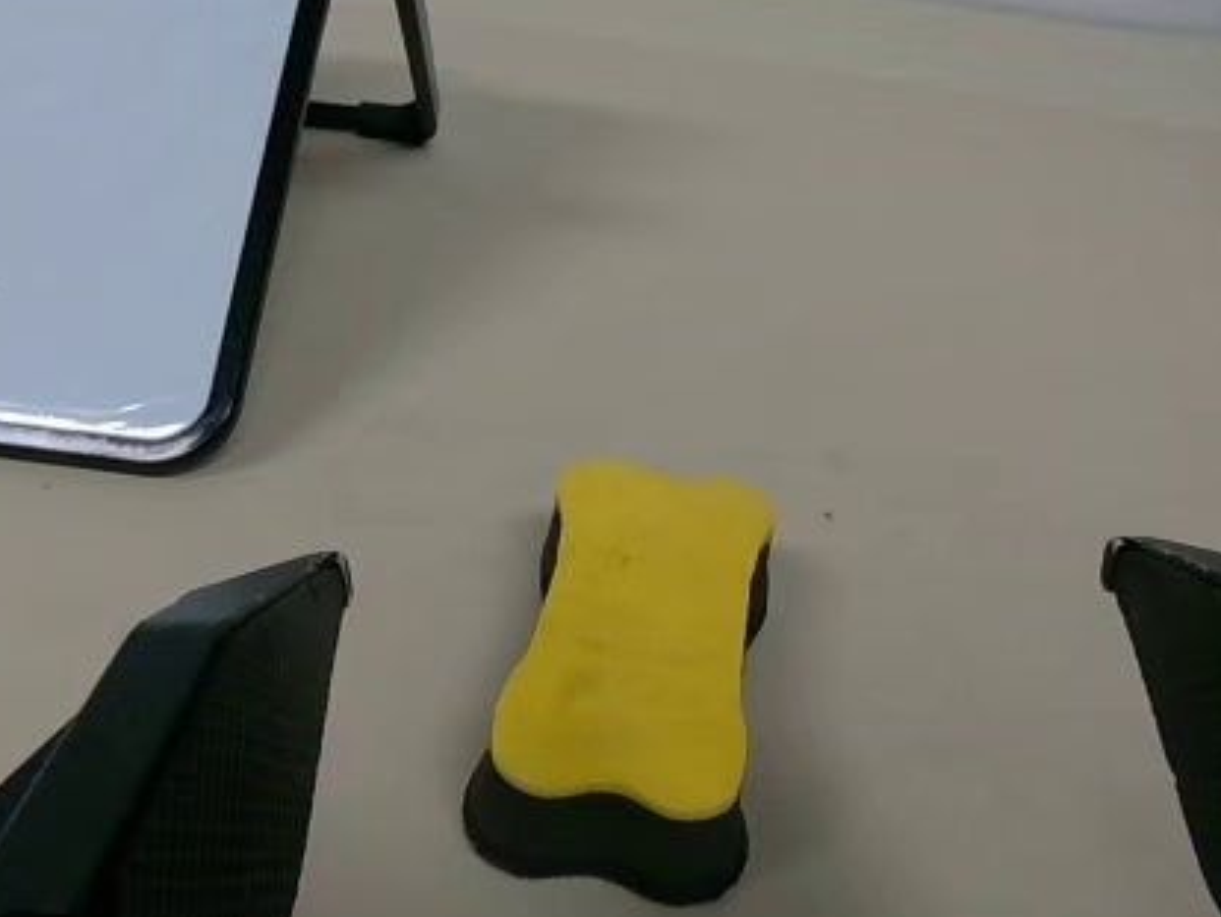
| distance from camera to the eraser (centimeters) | 17.6 |
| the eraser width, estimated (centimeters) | 3.4 |
